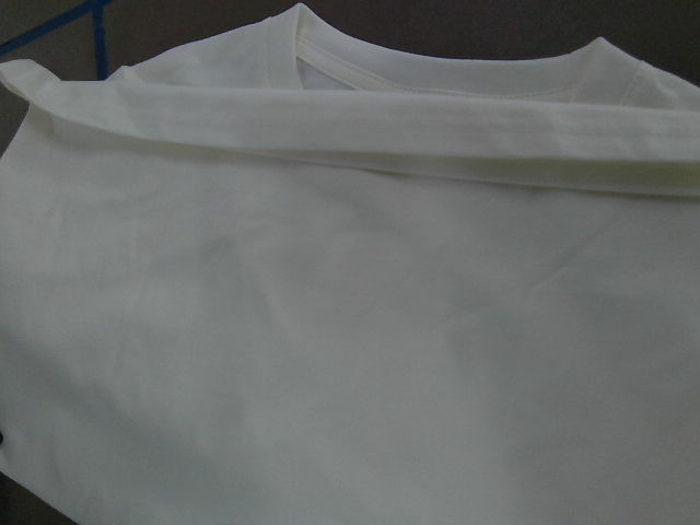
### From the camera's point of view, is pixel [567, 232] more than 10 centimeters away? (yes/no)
yes

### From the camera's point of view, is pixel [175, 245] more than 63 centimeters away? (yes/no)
no

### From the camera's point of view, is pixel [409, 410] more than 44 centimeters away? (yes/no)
no

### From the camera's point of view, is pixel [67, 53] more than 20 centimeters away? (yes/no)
yes

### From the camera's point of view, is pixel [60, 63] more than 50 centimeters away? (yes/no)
no

